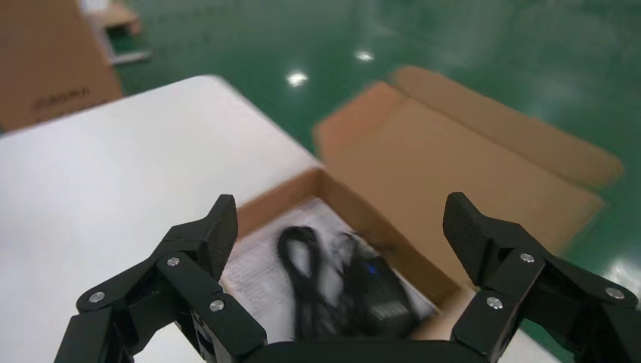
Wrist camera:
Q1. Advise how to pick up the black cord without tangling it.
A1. Grip the bundled loops together and lift slowly

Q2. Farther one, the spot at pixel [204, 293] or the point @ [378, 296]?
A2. point @ [378, 296]

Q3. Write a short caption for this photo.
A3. Open cardboard box with black cable inside

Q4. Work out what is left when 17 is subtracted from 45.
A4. 28

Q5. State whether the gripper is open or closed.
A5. The gripper is open, with its two fingers well apart.

